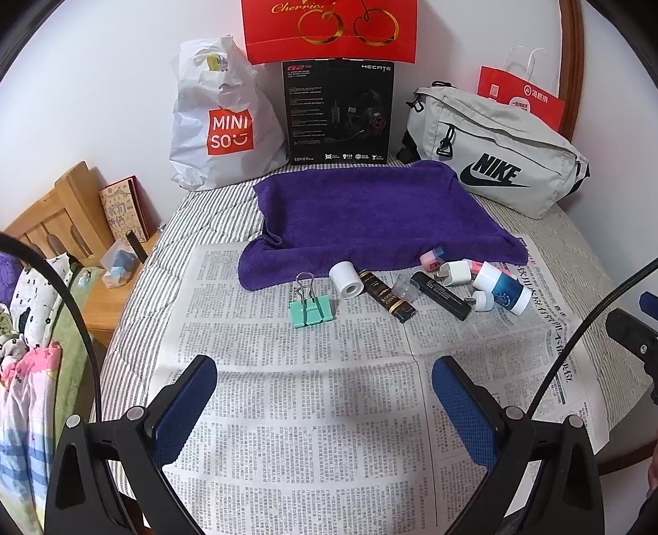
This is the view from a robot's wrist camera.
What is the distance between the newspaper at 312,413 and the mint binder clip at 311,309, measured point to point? About 10.4cm.
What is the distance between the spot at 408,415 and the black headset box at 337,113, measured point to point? About 50.2cm.
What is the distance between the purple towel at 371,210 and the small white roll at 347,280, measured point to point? About 16.6cm.
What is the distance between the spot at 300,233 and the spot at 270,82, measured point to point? About 35.1cm.
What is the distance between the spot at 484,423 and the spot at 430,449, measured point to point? About 15.2cm.
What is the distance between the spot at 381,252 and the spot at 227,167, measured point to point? About 33.8cm.
